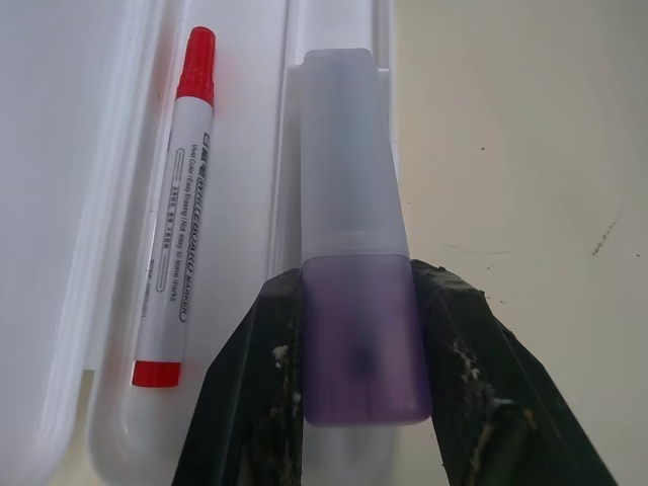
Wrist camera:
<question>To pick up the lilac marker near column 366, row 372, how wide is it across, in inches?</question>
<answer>1.0 inches wide.</answer>
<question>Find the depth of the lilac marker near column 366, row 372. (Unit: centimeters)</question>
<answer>Approximately 7.8 centimeters.</answer>
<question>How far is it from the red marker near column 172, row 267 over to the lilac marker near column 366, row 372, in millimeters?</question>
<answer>approx 75 millimeters</answer>
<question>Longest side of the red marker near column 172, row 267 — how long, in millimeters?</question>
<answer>Approximately 126 millimeters.</answer>
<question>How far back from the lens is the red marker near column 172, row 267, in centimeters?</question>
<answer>12.6 centimeters or so.</answer>
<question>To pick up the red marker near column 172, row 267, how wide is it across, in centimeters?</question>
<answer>1.4 centimeters</answer>
